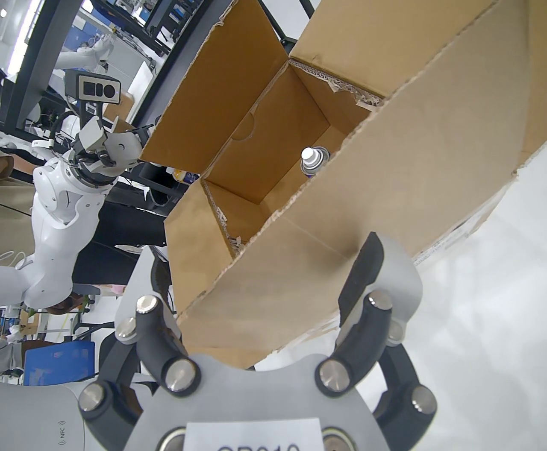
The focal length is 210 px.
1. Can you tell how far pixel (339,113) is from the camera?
11.8in.
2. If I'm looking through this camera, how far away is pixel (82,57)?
37.7in.
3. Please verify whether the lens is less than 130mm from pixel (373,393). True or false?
False.
